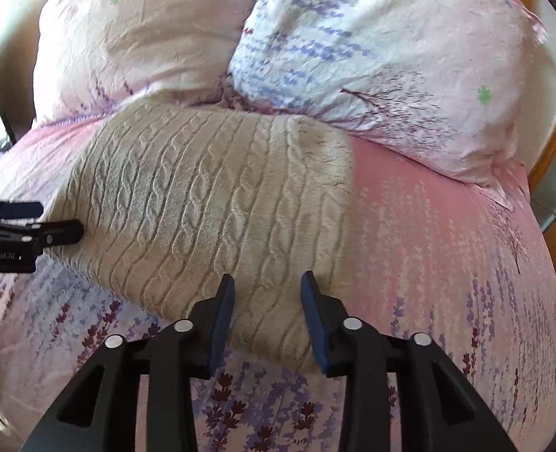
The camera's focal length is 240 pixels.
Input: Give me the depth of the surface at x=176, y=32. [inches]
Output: 7.6 in
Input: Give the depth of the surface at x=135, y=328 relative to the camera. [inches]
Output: 5.3 in
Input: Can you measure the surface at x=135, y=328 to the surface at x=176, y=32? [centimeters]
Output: 31.2 cm
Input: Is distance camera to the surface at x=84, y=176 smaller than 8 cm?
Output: No
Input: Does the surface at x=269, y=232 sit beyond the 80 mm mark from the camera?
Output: Yes
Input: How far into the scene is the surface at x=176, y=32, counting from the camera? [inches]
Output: 7.6 in
